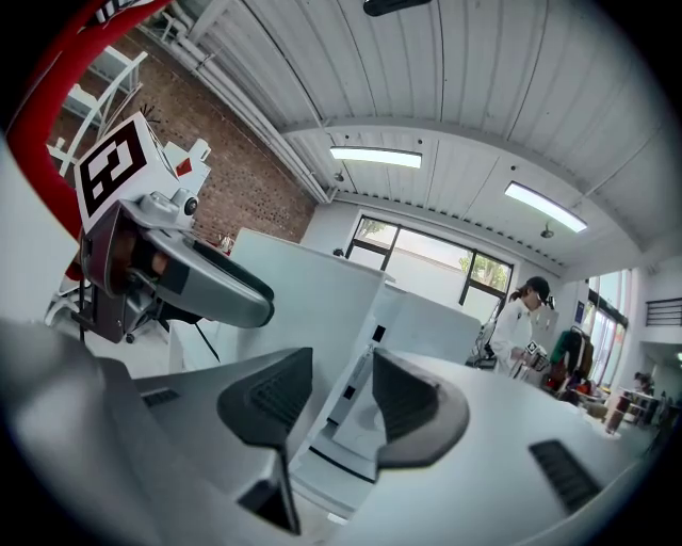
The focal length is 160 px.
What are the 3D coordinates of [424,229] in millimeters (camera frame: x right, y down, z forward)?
(1735, -815, 3084)

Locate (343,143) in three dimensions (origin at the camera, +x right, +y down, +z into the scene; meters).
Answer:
(0.035, -1.898, 2.072)

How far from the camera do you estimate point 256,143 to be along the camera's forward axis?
6.481 ft

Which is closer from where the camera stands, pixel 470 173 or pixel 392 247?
pixel 470 173

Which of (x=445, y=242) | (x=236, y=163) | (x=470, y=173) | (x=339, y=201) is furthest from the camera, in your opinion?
(x=339, y=201)

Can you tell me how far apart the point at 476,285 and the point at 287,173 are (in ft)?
14.182

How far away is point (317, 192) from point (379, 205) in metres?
1.401

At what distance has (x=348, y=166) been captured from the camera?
2.599 metres

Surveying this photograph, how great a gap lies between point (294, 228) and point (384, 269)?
218.0 cm

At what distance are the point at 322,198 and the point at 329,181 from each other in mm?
435

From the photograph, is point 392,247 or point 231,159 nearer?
point 231,159

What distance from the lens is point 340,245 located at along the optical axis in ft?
11.513

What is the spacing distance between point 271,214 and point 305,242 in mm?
1157

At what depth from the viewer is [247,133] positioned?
1.785m

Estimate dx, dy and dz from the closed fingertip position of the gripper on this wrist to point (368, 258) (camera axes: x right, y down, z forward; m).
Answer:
(0.589, -0.277, 3.341)

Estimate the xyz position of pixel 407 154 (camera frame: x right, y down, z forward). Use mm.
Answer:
(718, -1245, 1454)

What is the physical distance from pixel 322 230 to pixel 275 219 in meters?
1.144

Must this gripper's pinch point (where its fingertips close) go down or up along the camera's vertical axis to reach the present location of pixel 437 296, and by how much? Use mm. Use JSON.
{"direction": "down", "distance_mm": 501}

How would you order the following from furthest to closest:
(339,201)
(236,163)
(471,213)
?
1. (339,201)
2. (471,213)
3. (236,163)

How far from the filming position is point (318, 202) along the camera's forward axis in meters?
3.864

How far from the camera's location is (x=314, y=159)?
2684 mm

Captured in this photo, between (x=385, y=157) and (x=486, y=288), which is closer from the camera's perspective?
(x=385, y=157)

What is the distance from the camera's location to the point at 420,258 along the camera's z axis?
3.112 meters

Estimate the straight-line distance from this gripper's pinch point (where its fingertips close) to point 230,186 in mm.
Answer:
2790

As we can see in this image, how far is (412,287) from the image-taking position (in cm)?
306.2

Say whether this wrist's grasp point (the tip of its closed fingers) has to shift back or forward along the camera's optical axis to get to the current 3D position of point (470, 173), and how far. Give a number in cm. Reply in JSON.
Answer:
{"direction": "forward", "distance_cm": 148.3}

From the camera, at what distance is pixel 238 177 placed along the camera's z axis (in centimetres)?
200.4
